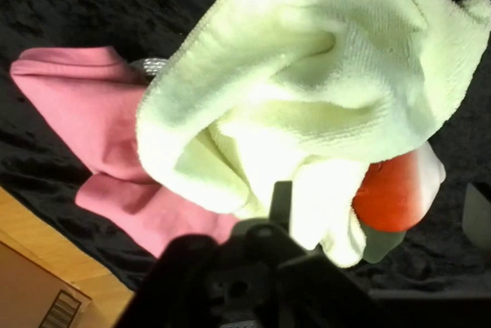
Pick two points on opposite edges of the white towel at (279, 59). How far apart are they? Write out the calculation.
Real size ≈ 16.0 cm
Edges: (206, 12), (416, 147)
Apparent size = √((416 - 206)² + (147 - 12)²) = 250 px
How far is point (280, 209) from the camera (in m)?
0.138
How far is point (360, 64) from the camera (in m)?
0.224
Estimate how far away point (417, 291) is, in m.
0.493
